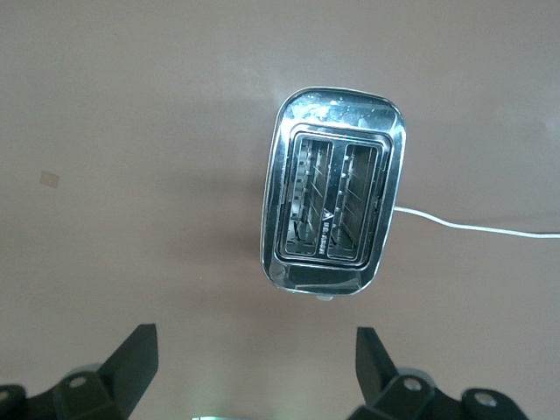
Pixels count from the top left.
the toaster up/down from approach axis (gripper frame) (cm): up 4.2
hand lateral shift for the toaster (cm): right 7.7
the toaster along-axis distance ahead of gripper (cm): 24.6
